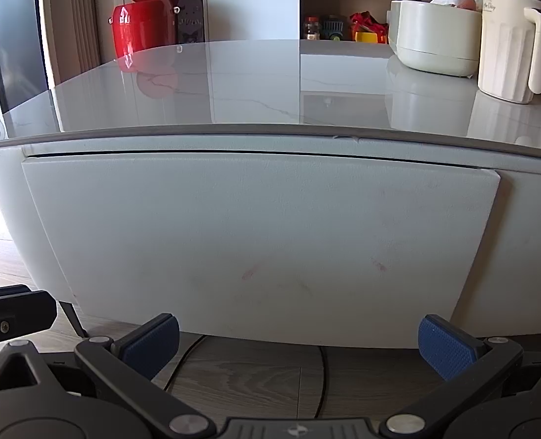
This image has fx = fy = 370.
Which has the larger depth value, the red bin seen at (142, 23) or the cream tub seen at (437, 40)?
The red bin is deeper.
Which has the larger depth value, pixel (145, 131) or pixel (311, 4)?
Pixel (311, 4) is deeper.
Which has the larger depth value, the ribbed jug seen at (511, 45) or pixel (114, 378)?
The ribbed jug seen at (511, 45) is deeper.
